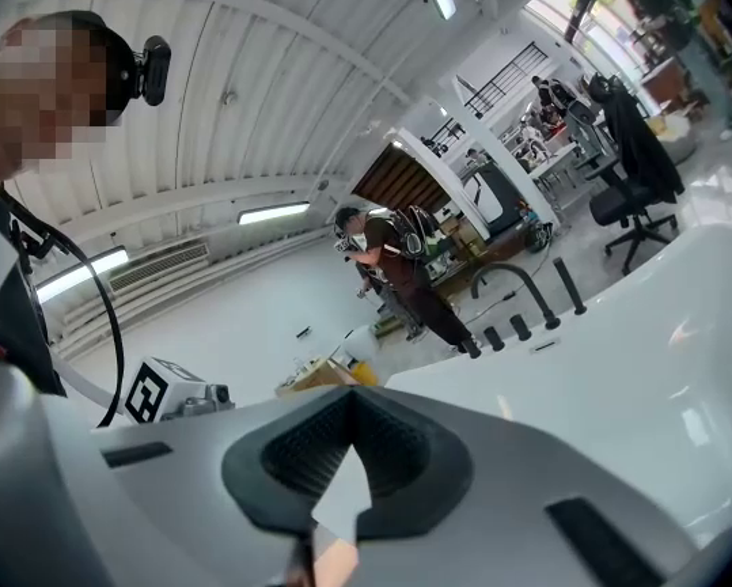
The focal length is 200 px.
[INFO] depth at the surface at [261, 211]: 2.01 meters.
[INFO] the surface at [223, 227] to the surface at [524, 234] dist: 3.66 meters.
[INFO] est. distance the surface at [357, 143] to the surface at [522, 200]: 2.50 meters.
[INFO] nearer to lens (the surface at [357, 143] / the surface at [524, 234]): The surface at [524, 234].
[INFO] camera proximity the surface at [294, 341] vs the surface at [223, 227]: The surface at [223, 227].
